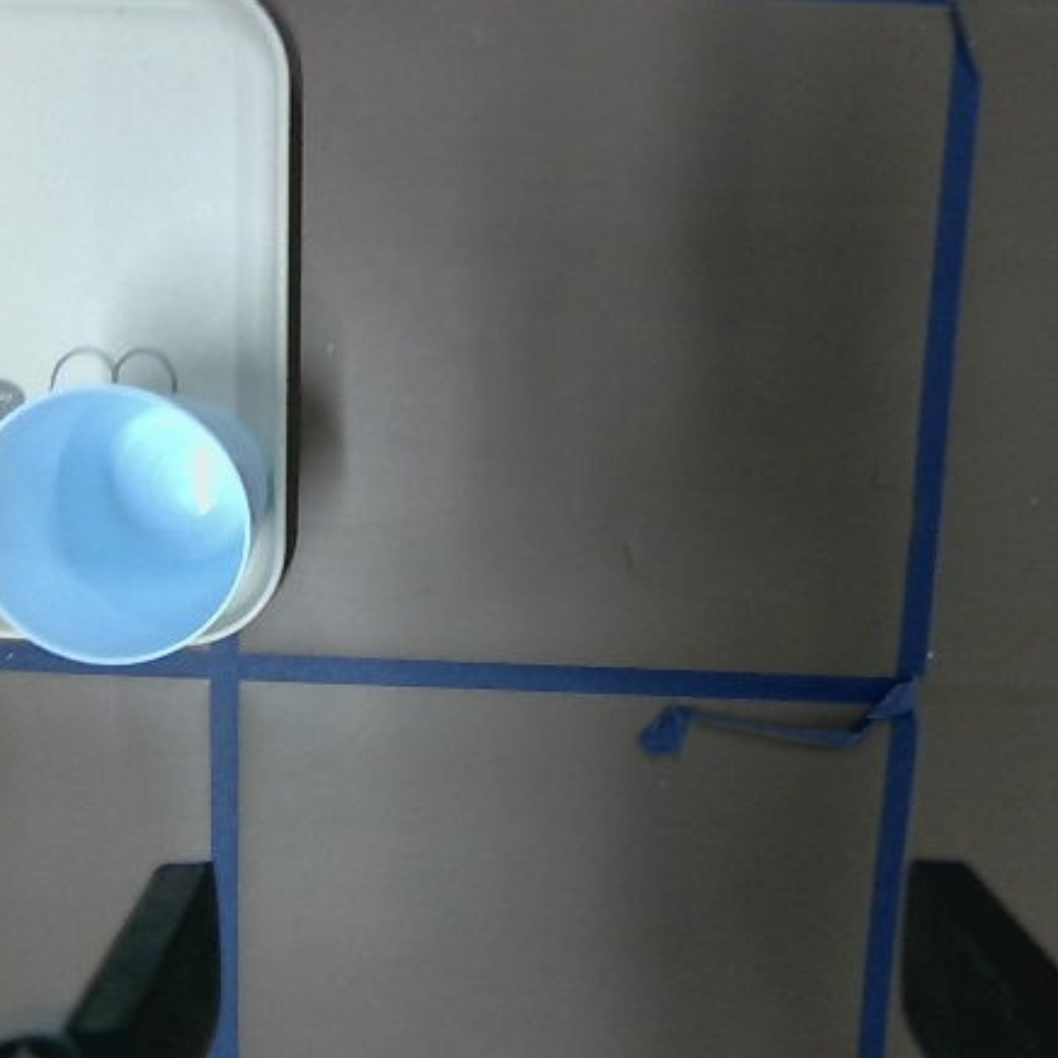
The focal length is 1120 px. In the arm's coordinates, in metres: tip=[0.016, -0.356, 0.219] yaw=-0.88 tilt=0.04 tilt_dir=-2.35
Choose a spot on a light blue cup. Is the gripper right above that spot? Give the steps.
Light blue cup: pixel (115, 501)
Going straight down, the gripper lands at: (518, 552)
Gap right in the image ~ -0.133 m
Gap up in the image ~ 0.020 m
Image right, in the arm's axes = (cos(yaw), sin(yaw)) = (cos(-0.88), sin(-0.88)) = (0.637, -0.771)
Image up, in the arm's axes = (-sin(yaw), cos(yaw)) = (0.771, 0.637)
Move = gap right * image right + gap up * image up = -0.133 * (0.637, -0.771) + 0.020 * (0.771, 0.637) = (-0.069, 0.115) m
New position = tip + move = (0.016, -0.356) + (-0.069, 0.115) = (-0.053, -0.241) m
Distance to move = sqrt((-0.069)**2 + 0.115**2) = 0.134 m
Lined up (within 0.02 m)? 0.134 >= 0.02, so no
